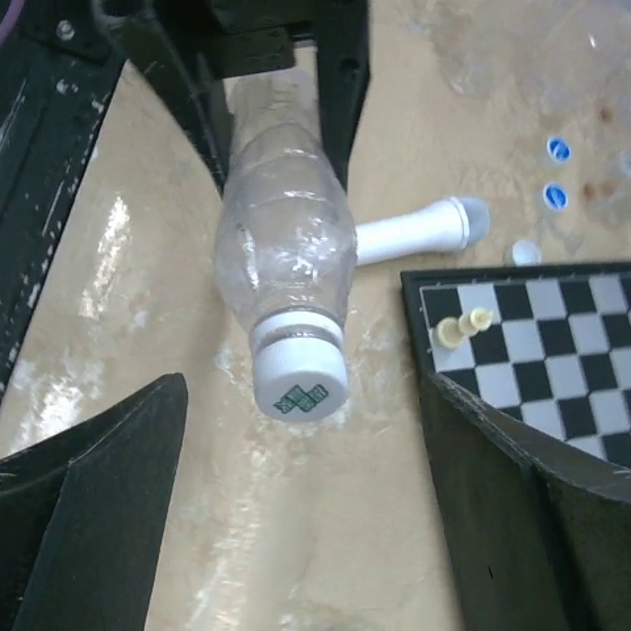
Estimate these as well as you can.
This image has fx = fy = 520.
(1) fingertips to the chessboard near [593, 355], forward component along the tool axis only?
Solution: 19.2cm along the approach axis.
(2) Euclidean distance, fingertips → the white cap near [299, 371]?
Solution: Around 0.4cm to the white cap near [299, 371].
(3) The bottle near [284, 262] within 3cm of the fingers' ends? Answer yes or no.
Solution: No.
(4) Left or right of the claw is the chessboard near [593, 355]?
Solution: My answer: right.
